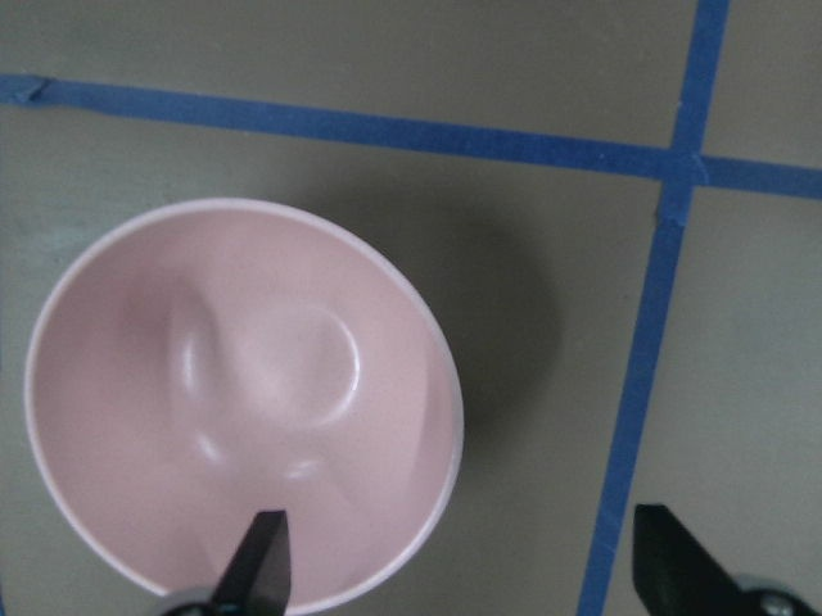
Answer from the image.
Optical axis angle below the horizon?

78°.

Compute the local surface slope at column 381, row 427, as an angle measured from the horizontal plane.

42°.

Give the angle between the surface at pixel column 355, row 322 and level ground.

27°.

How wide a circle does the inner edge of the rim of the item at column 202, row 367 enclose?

11.5 cm.

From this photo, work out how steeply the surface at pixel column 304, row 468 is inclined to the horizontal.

31°.

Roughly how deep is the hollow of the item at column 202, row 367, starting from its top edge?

5.4 cm.

